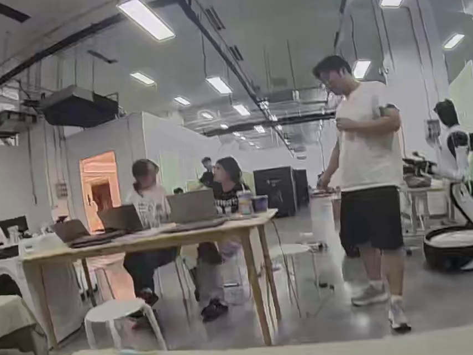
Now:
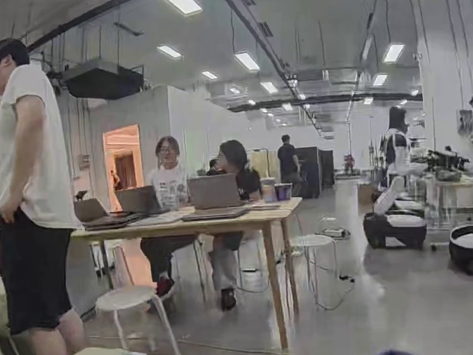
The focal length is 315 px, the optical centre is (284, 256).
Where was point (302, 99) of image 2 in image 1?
[274, 120]
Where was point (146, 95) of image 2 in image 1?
[120, 123]
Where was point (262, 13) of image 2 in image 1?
[232, 37]
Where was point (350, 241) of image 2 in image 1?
[327, 253]
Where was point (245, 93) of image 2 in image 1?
[217, 118]
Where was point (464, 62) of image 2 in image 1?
[429, 73]
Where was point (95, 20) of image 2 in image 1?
[70, 48]
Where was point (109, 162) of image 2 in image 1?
[86, 190]
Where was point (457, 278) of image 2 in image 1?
[433, 277]
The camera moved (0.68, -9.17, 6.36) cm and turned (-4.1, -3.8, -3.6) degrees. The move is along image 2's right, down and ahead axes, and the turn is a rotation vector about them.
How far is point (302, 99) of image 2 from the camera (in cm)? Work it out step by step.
Match in image 1: (274, 120)
Lens distortion: too large to triangulate
Estimated depth ≈ 751.5 cm
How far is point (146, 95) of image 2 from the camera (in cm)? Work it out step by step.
Match in image 1: (120, 123)
Lens distortion: too large to triangulate
Estimated depth ≈ 587.4 cm
